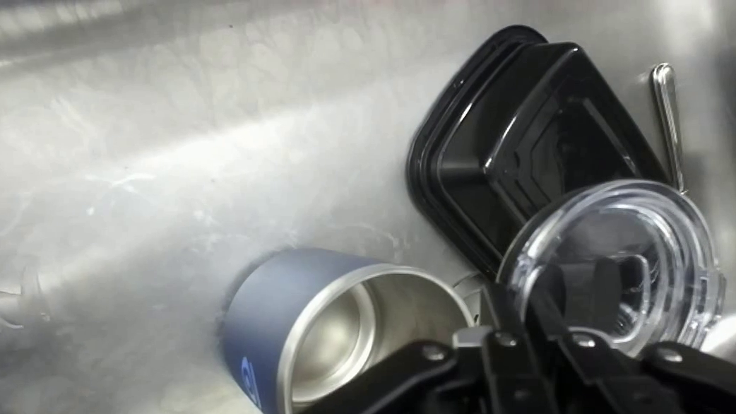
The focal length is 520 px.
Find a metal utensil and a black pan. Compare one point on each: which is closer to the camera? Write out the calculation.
Metal utensil: at (667, 114), depth: about 42.6 cm
Black pan: at (559, 127), depth: about 31.0 cm
Depths: 31.0 < 42.6
Answer: black pan
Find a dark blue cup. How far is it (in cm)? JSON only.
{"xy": [263, 304], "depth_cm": 22.9}
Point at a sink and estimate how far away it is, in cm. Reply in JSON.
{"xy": [129, 176], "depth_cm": 23.9}
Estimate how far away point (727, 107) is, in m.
0.42
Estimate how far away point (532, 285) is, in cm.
16.7
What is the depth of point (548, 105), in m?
0.30
